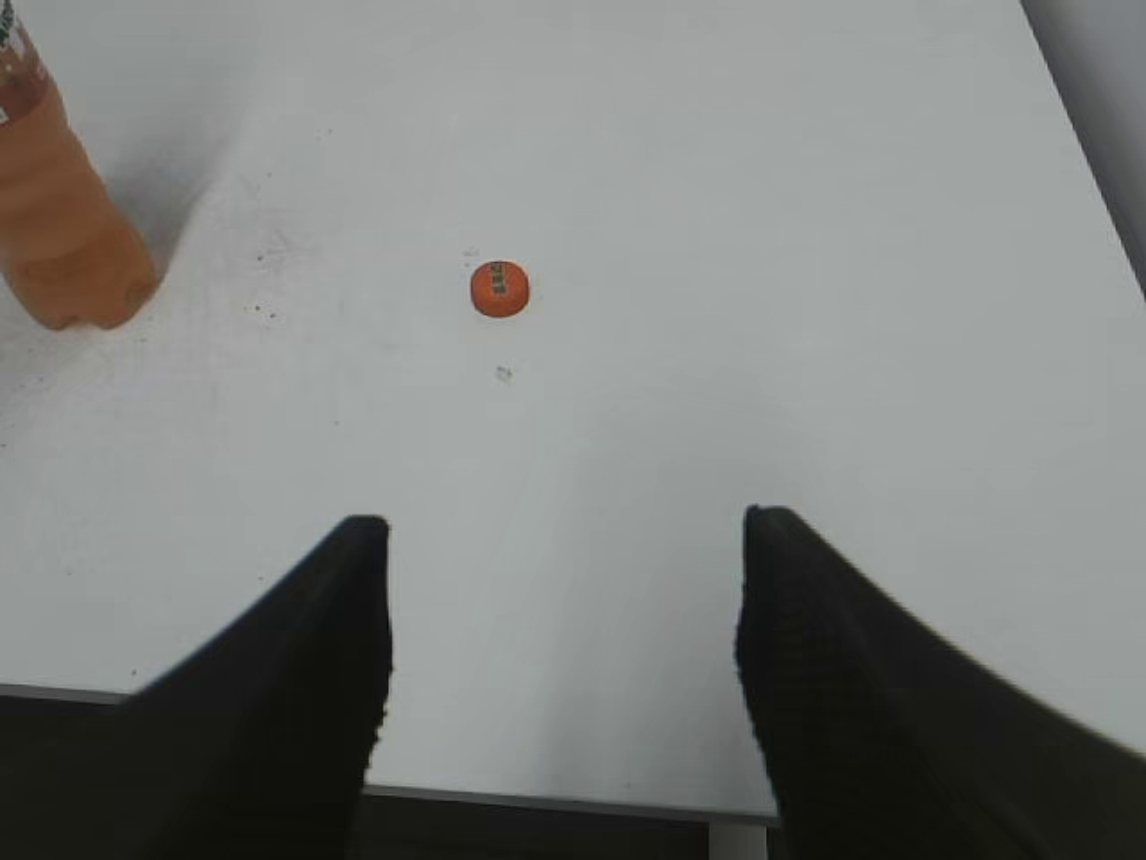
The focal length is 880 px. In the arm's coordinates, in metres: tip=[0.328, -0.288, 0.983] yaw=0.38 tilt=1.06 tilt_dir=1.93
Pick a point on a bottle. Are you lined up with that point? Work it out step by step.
Bottle: at (77, 264)
Going straight down, the gripper lands at: (540, 854)
Error right in the image ≈ -0.211 m
Error up in the image ≈ 0.242 m
Image right, in the arm's axes = (cos(yaw), sin(yaw)) = (cos(0.38), sin(0.38)) = (0.929, 0.371)
Image up, in the arm's axes = (-sin(yaw), cos(yaw)) = (-0.371, 0.929)
Move = error right · image right + error up · image up = -0.211 · (0.929, 0.371) + 0.242 · (-0.371, 0.929) = (-0.286, 0.147) m
Goal = tip + move = (0.328, -0.288) + (-0.286, 0.147) = (0.042, -0.141) m
Distance to move = √((-0.286)² + 0.147²) = 0.322 m
Lined up (within 0.02 m)? 0.322 ≥ 0.02, so no
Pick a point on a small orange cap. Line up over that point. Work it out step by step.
Small orange cap: at (498, 287)
Going straight down, the gripper lands at: (540, 854)
Error right in the image ≈ -0.021 m
Error up in the image ≈ 0.250 m
Image right, in the arm's axes = (cos(yaw), sin(yaw)) = (cos(0.38), sin(0.38)) = (0.929, 0.371)
Image up, in the arm's axes = (-sin(yaw), cos(yaw)) = (-0.371, 0.929)
Move = error right · image right + error up · image up = -0.021 · (0.929, 0.371) + 0.250 · (-0.371, 0.929) = (-0.112, 0.224) m
Goal = tip + move = (0.328, -0.288) + (-0.112, 0.224) = (0.216, -0.064) m
Distance to move = √((-0.112)² + 0.224²) = 0.250 m
Lined up already (within 0.02 m)? 0.250 ≥ 0.02, so no
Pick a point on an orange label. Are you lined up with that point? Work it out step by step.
Orange label: at (25, 79)
Going straight down, the gripper lands at: (540, 854)
Error right in the image ≈ -0.204 m
Error up in the image ≈ 0.259 m
Image right, in the arm's axes = (cos(yaw), sin(yaw)) = (cos(0.38), sin(0.38)) = (0.929, 0.371)
Image up, in the arm's axes = (-sin(yaw), cos(yaw)) = (-0.371, 0.929)
Move = error right · image right + error up · image up = -0.204 · (0.929, 0.371) + 0.259 · (-0.371, 0.929) = (-0.286, 0.165) m
Goal = tip + move = (0.328, -0.288) + (-0.286, 0.165) = (0.042, -0.123) m
Distance to move = √((-0.286)² + 0.165²) = 0.330 m
Lined up (within 0.02 m)? 0.330 ≥ 0.02, so no
